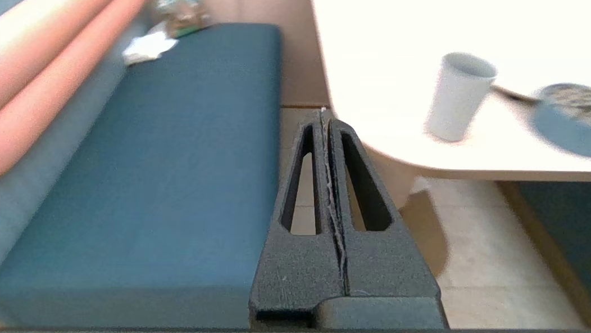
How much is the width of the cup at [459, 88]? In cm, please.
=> around 6.1 centimetres
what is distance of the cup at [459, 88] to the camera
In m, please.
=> around 0.477 metres
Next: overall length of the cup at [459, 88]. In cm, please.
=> around 12.5 centimetres
